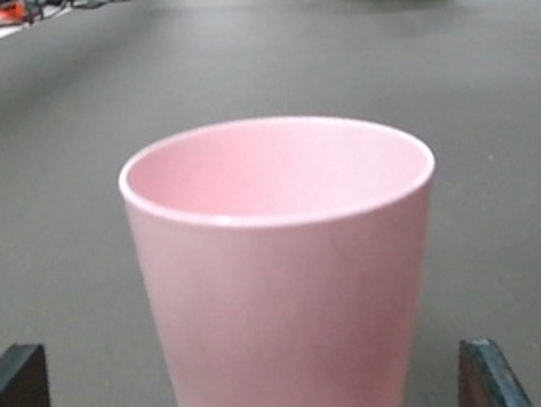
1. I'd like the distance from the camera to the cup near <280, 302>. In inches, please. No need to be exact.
The depth is 6 in.
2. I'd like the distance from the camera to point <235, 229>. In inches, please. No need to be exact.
The depth is 6 in.
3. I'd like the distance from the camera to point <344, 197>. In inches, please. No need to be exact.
The depth is 8 in.
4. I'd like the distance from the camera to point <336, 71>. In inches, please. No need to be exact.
The depth is 25 in.
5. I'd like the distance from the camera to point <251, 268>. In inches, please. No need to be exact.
The depth is 6 in.
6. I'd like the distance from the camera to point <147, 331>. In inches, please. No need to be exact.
The depth is 10 in.
